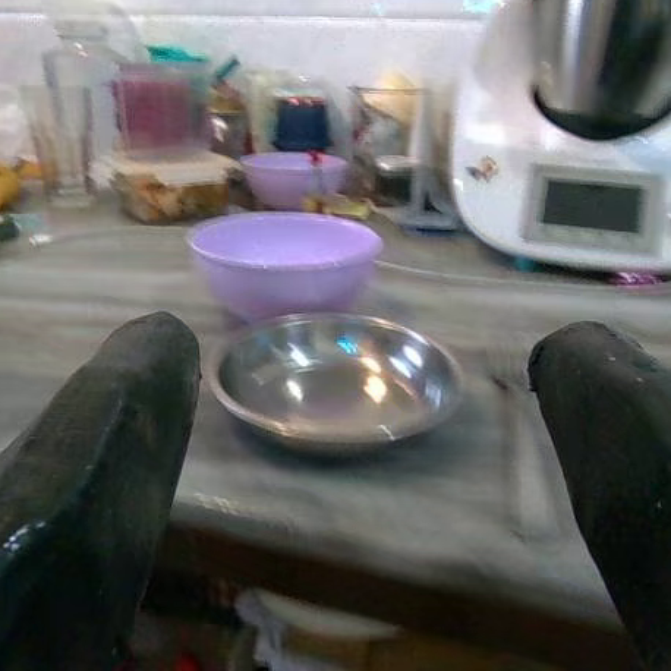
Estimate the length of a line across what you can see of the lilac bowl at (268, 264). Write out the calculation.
Actual size ≈ 12.1 cm
Edges: (201, 272), (378, 252)
Size in pixels = √((378 - 201)² + (272 - 252)²) = 178 px
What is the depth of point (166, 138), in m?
0.78
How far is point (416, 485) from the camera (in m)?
0.28
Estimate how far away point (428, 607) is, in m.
0.25
